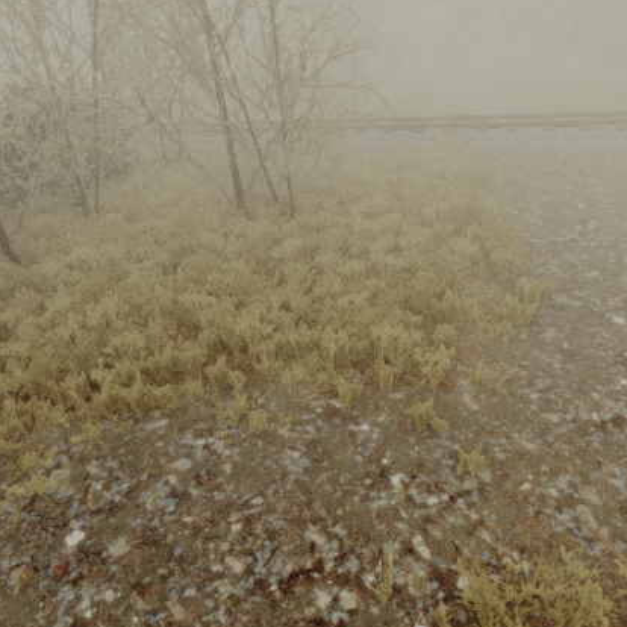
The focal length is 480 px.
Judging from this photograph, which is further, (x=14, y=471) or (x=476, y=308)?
(x=476, y=308)

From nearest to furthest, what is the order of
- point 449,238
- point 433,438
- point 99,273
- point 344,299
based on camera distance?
point 433,438 < point 344,299 < point 99,273 < point 449,238

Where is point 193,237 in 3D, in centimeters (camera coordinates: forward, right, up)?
(935, -235, 154)

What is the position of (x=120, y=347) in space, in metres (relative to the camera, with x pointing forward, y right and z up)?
(6.57, -2.59, -0.42)

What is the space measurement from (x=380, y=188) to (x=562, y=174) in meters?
5.34

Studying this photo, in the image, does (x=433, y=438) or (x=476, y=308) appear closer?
(x=433, y=438)

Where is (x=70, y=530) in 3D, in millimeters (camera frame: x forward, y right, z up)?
(4690, -2232, -1957)

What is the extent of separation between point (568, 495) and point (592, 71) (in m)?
33.2

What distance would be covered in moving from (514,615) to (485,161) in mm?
12131

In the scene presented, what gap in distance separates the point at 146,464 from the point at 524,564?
12.0ft

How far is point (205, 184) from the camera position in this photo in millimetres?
13454

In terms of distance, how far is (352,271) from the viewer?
26.4 ft

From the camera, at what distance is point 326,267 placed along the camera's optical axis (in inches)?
337

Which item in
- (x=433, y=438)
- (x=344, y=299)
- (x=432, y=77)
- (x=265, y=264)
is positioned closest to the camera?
(x=433, y=438)

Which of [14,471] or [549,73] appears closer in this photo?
[14,471]

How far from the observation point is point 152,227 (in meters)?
10.6

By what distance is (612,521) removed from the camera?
4.34 metres

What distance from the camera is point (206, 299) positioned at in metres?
7.38

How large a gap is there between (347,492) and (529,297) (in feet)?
13.8

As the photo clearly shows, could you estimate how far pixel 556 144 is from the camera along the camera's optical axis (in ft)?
45.8

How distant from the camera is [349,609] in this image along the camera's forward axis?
12.9 ft

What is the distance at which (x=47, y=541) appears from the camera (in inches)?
182
